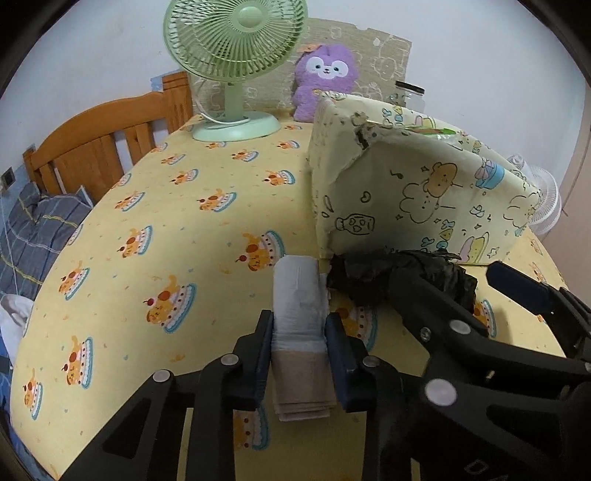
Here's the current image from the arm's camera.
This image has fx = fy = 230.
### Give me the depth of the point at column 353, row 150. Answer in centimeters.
Its depth is about 9.7 cm.

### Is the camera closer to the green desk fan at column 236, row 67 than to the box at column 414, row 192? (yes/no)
no

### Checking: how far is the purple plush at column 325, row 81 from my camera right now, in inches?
About 14.6 in.

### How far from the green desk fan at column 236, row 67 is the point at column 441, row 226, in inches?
It comes to 12.8 in.

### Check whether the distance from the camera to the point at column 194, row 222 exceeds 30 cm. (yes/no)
no

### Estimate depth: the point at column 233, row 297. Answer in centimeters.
The point at column 233, row 297 sits about 13.9 cm away.

